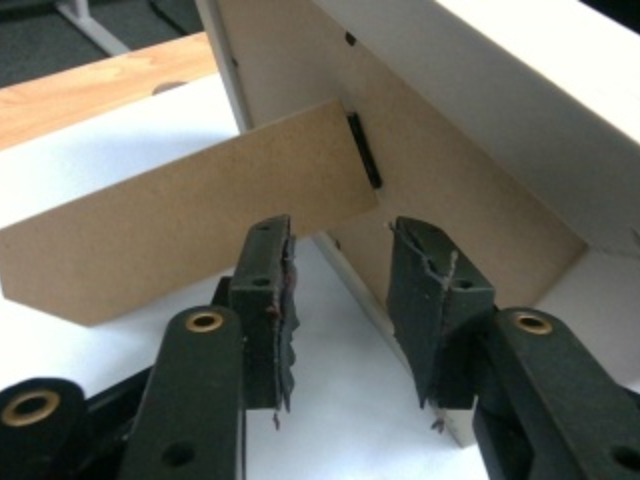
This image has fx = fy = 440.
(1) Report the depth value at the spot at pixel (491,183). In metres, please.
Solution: Roughly 0.102 metres
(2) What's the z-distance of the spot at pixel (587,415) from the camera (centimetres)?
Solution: Roughly 5.3 centimetres
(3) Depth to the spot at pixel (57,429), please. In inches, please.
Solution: Roughly 2.1 inches
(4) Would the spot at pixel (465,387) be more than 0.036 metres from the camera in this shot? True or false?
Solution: True
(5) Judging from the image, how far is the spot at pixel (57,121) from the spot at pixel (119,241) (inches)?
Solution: Roughly 8.5 inches
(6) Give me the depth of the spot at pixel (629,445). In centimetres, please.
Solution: Roughly 4.9 centimetres
